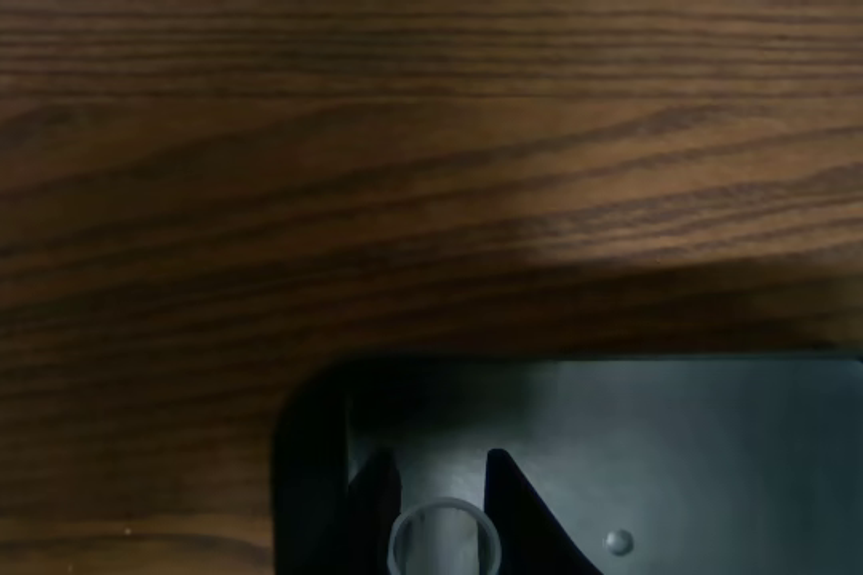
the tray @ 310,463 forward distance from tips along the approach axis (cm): 4.0
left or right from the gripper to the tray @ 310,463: left
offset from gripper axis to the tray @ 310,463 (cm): left: 4.1, then down: 3.9
